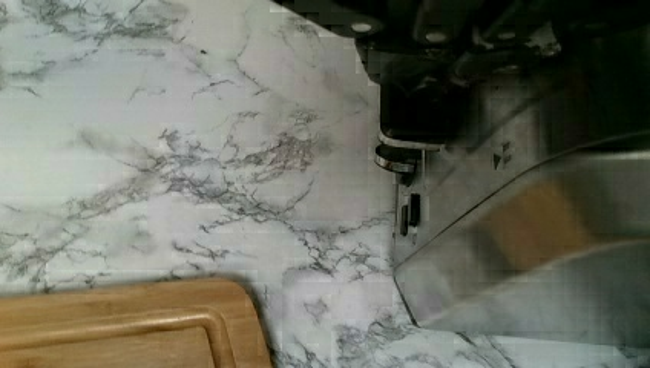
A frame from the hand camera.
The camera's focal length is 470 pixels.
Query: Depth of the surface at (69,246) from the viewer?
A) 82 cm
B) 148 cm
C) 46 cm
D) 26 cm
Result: D) 26 cm
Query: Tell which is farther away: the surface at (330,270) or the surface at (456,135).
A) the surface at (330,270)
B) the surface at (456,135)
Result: A) the surface at (330,270)
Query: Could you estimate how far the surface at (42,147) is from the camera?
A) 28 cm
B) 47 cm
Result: A) 28 cm
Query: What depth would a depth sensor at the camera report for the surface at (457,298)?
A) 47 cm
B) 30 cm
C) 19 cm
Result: C) 19 cm
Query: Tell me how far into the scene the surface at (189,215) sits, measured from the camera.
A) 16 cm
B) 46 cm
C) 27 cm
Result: C) 27 cm
